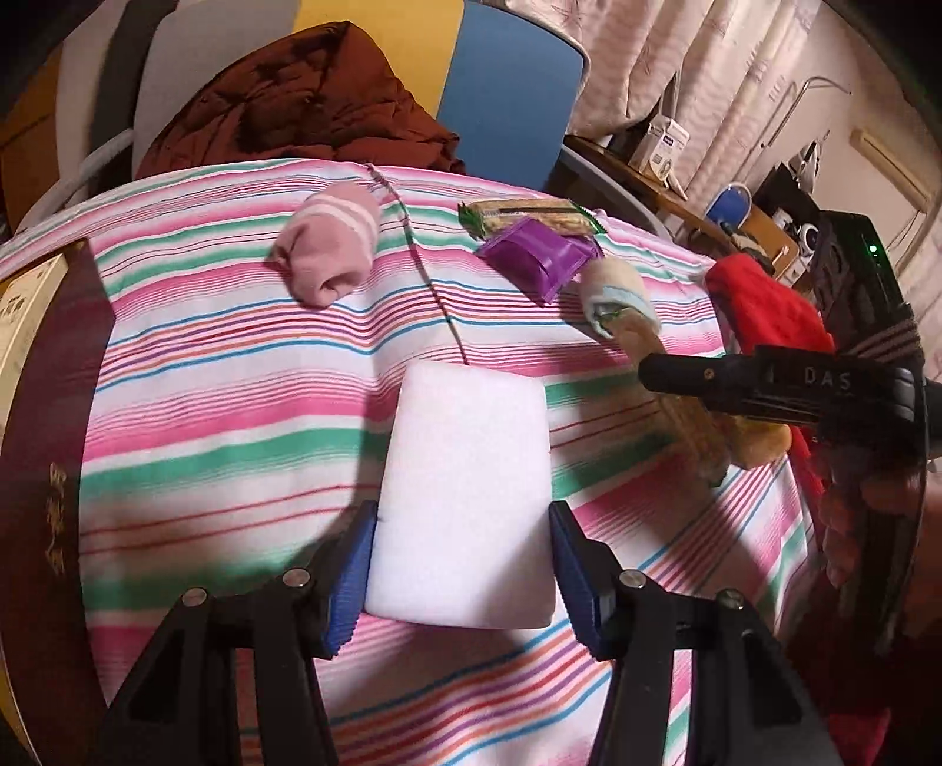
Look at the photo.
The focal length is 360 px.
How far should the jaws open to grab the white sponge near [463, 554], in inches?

about 2.1 inches

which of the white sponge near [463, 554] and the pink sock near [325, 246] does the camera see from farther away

the pink sock

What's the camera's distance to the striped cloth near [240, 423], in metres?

about 0.122 metres

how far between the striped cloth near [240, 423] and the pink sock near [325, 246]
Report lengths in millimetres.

about 95 millimetres

